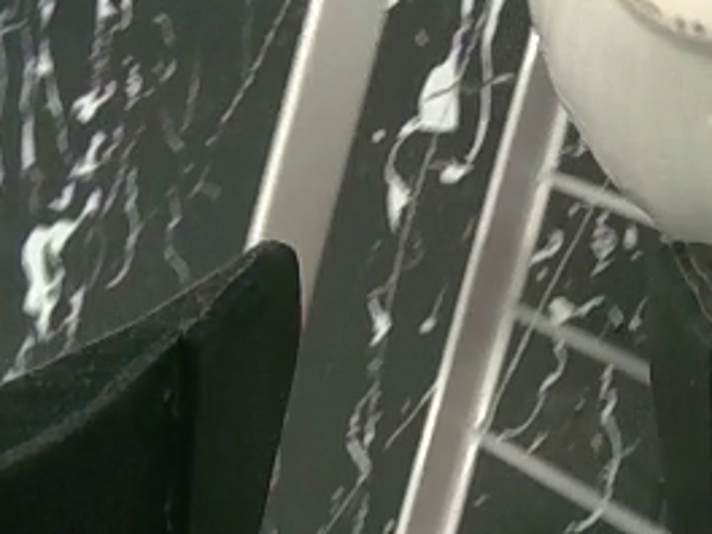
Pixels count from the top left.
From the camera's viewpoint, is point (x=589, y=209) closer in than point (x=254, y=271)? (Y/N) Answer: N
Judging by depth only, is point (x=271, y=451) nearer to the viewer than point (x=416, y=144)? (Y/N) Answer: Y
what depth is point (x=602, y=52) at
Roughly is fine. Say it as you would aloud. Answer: one hundred thirty millimetres
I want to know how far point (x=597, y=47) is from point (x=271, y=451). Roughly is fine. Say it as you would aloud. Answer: sixty-six millimetres
